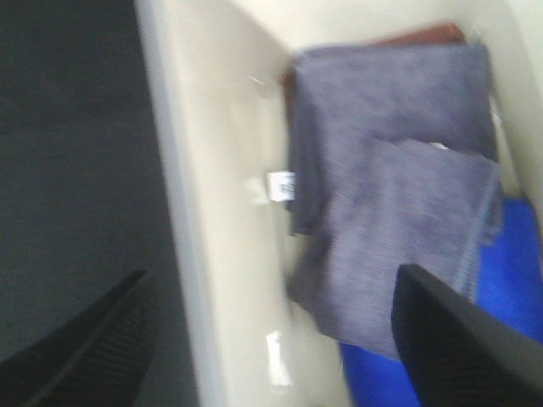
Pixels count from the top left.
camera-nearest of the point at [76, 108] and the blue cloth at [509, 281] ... the blue cloth at [509, 281]
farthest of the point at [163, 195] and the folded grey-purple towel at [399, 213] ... the point at [163, 195]
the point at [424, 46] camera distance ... 375 mm
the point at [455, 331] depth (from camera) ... 87 mm
